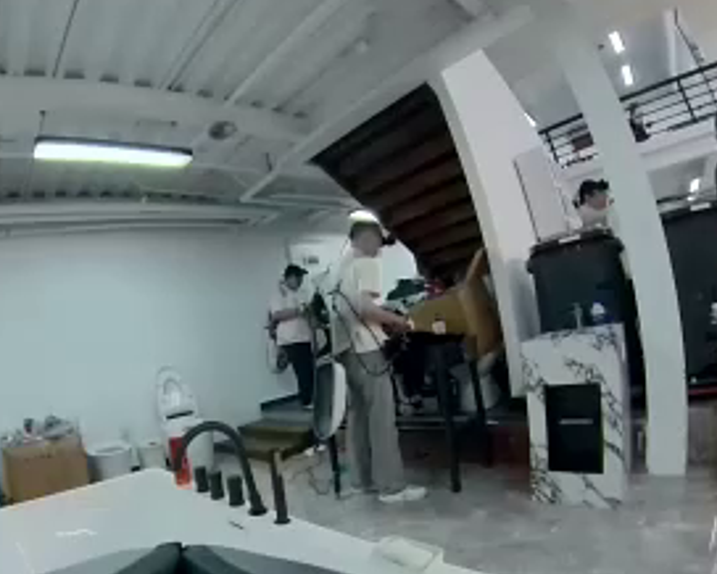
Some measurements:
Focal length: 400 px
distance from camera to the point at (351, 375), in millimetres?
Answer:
2772
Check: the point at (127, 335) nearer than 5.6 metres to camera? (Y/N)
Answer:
Y
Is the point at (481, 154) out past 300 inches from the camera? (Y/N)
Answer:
N
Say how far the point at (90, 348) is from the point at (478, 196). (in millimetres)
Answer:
4126
